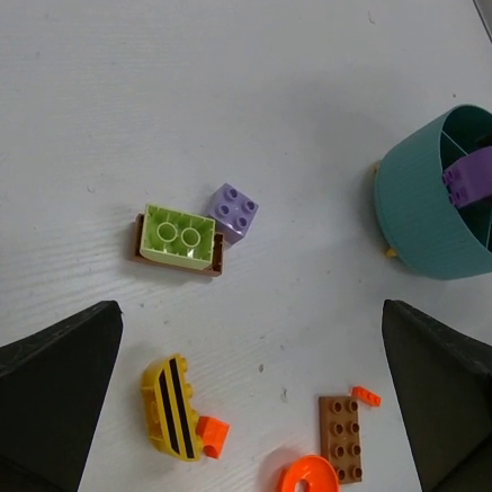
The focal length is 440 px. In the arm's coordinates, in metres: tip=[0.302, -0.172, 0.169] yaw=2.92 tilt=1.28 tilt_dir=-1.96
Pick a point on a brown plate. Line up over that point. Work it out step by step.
Brown plate: pixel (341, 435)
Spot straight below the gripper: (133, 361)
Gap right in the image ~ 0.158 m
Gap up in the image ~ -0.046 m
Image right, in the arm's axes = (cos(yaw), sin(yaw)) = (cos(2.92), sin(2.92)) = (-0.976, 0.220)
Image up, in the arm's axes = (-sin(yaw), cos(yaw)) = (-0.220, -0.976)
Move = gap right * image right + gap up * image up = 0.158 * (-0.976, 0.220) + (-0.046) * (-0.220, -0.976) = (-0.144, 0.080) m
Goal = tip + move = (0.302, -0.172) + (-0.144, 0.080) = (0.158, -0.092) m
Length of the move = sqrt((-0.144)**2 + 0.080**2) = 0.165 m
Lined up before the move (within 0.02 m)? 0.165 >= 0.02, so no
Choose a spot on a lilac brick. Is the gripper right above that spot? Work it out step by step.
Lilac brick: pixel (235, 212)
Spot straight below the gripper: (133, 361)
Gap right in the image ~ 0.059 m
Gap up in the image ~ 0.110 m
Image right, in the arm's axes = (cos(yaw), sin(yaw)) = (cos(2.92), sin(2.92)) = (-0.976, 0.220)
Image up, in the arm's axes = (-sin(yaw), cos(yaw)) = (-0.220, -0.976)
Move = gap right * image right + gap up * image up = 0.059 * (-0.976, 0.220) + 0.110 * (-0.220, -0.976) = (-0.082, -0.094) m
Goal = tip + move = (0.302, -0.172) + (-0.082, -0.094) = (0.220, -0.266) m
Length of the move = sqrt((-0.082)**2 + (-0.094)**2) = 0.125 m
Lined up (within 0.02 m)? 0.125 >= 0.02, so no
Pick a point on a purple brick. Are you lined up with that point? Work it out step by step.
Purple brick: pixel (474, 173)
Spot straight below the gripper: (133, 361)
Gap right in the image ~ 0.193 m
Gap up in the image ~ 0.126 m
Image right, in the arm's axes = (cos(yaw), sin(yaw)) = (cos(2.92), sin(2.92)) = (-0.976, 0.220)
Image up, in the arm's axes = (-sin(yaw), cos(yaw)) = (-0.220, -0.976)
Move = gap right * image right + gap up * image up = 0.193 * (-0.976, 0.220) + 0.126 * (-0.220, -0.976) = (-0.216, -0.081) m
Goal = tip + move = (0.302, -0.172) + (-0.216, -0.081) = (0.086, -0.253) m
Length of the move = sqrt((-0.216)**2 + (-0.081)**2) = 0.231 m
Lined up (within 0.02 m)? 0.231 >= 0.02, so no
